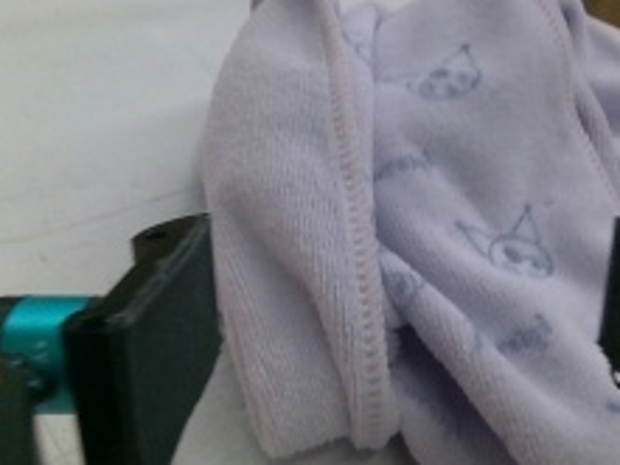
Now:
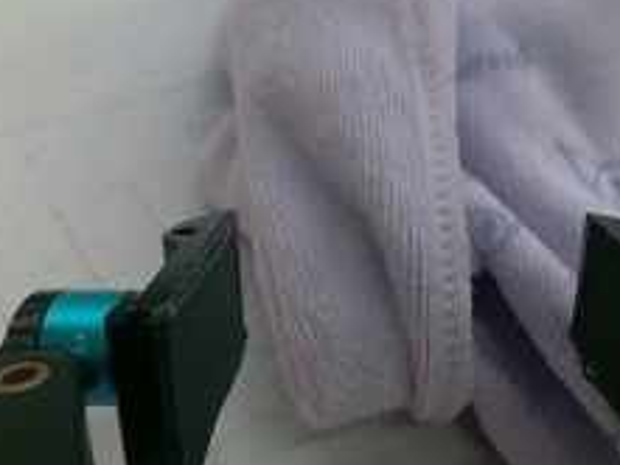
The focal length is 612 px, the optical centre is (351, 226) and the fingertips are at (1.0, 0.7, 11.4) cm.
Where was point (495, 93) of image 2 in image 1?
[404, 188]
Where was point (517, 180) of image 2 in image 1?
[424, 251]
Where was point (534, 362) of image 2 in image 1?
[449, 395]
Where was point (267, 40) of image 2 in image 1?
[230, 158]
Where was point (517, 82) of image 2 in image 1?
[422, 178]
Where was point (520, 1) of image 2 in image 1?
[421, 118]
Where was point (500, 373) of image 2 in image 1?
[420, 405]
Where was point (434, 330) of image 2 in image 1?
[358, 367]
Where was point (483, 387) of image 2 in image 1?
[407, 417]
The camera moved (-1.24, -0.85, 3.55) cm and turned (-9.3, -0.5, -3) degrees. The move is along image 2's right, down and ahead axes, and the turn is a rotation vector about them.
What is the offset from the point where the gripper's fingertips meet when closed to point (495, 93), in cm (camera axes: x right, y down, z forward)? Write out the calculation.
Match in image 1: (404, 188)
Lens distortion: small
Corrected for the turn = (404, 188) rotated by (9.3, 0.5, 3) degrees = (415, 89)
Shift in x = 415 - 495 = -80 px
Pixels from centre = 415 - 351 = 64 px
Depth = (focal length * move right - pixels from centre * move ahead) / shift = (612 * (-1.24) - 64 * 3.55) / (-80) = (-758.88 - 227.2) / (-80) = -986.08 / (-80) = 12.3 cm
Right of the camera = (x - centre x) * depth / focal length = (495 - 351) * 12.3 / 612 = 2.9 cm
Down from the camera = (y - centre y) * depth / focal length = (93 - 226) * 12.3 / 612 = -2.7 cm
Offset = (right, down, depth) - fingertips = (2.9, -2.7, 12.3) - (1.0, 0.7, 11.4) = (1.9, -3.4, 0.9) cm
Is that point where the fingertips would close? no
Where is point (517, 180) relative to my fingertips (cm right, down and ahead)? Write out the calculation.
Match in image 1: (424, 251)
Lens distortion: small
Corrected for the turn = (424, 251) rotated by (9.3, 0.5, 3) degrees = (431, 155)
Shift in x = 431 - 517 = -86 px
Pixels from centre = 431 - 351 = 80 px
Depth = (focal length * move right - pixels from centre * move ahead) / shift = (612 * (-1.24) - 80 * 3.55) / (-86) = (-758.88 - 284) / (-86) = -1042.88 / (-86) = 12.1 cm
Right of the camera = (x - centre x) * depth / focal length = (517 - 351) * 12.1 / 612 = 3.3 cm
Down from the camera = (y - centre y) * depth / focal length = (180 - 226) * 12.1 / 612 = -0.9 cm
Offset = (right, down, depth) - fingertips = (3.3, -0.9, 12.1) - (1.0, 0.7, 11.4) = (2.3, -1.6, 0.7) cm
Is that point where the fingertips would close? maybe
